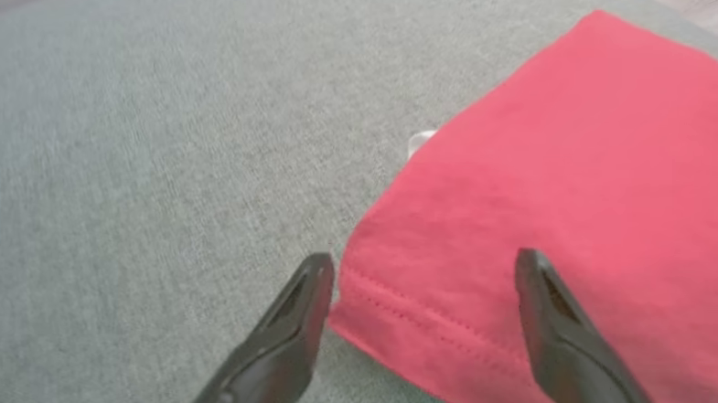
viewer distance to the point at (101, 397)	13.7 cm.
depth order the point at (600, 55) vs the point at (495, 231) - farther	The point at (600, 55).
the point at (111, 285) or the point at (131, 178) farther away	The point at (131, 178).
